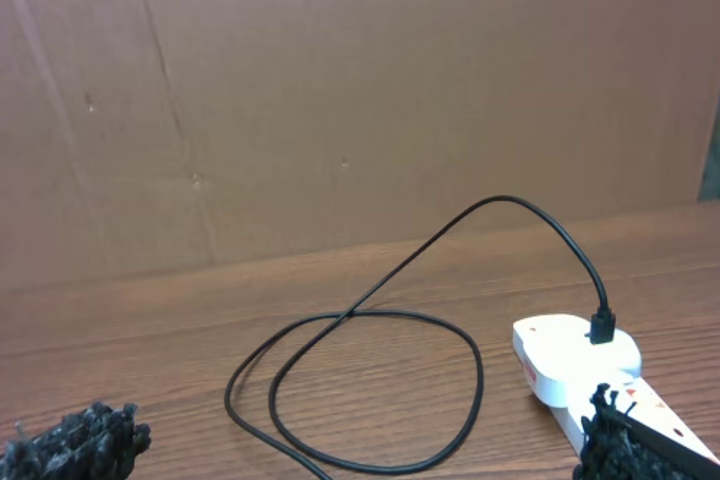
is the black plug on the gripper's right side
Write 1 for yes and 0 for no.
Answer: 1
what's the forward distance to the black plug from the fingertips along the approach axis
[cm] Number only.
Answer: 18.4
